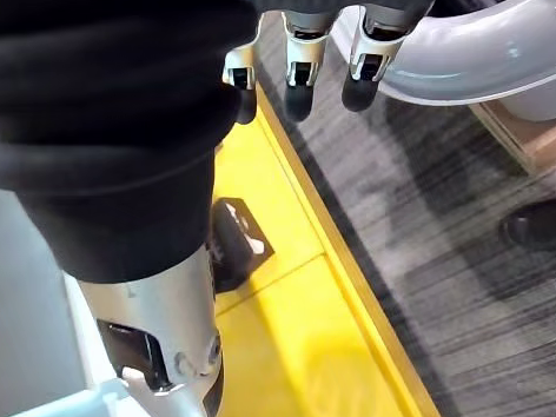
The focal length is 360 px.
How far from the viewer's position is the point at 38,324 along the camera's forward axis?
870 millimetres

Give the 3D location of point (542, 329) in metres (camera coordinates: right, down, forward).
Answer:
(0.362, 0.165, 0.521)

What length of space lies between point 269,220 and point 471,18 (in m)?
0.408

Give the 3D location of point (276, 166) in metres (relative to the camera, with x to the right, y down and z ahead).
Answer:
(-0.002, -0.062, 0.516)

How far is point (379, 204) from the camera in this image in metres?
0.651

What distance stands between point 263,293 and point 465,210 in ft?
1.111

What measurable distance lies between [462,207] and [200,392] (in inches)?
23.17

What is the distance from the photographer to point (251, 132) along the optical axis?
53.5 centimetres

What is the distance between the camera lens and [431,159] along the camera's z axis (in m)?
0.605

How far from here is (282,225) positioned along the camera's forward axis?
0.504 metres

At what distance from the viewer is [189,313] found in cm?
6.5

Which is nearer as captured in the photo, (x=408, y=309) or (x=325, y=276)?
(x=325, y=276)

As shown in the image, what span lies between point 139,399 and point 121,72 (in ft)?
0.213

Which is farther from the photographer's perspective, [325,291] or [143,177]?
[325,291]

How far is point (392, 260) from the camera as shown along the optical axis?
63.5cm

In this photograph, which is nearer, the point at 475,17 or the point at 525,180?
the point at 475,17

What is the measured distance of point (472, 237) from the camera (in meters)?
0.570
